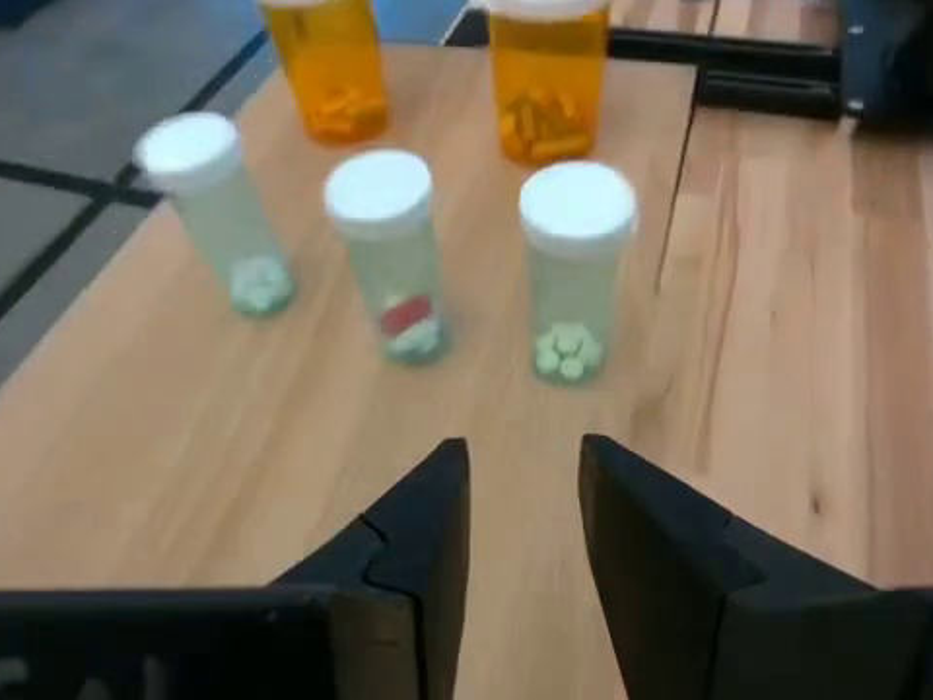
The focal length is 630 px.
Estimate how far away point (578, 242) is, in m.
0.143
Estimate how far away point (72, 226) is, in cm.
169.6
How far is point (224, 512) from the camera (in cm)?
16.9
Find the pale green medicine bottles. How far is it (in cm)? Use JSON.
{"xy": [403, 255], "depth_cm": 16.0}
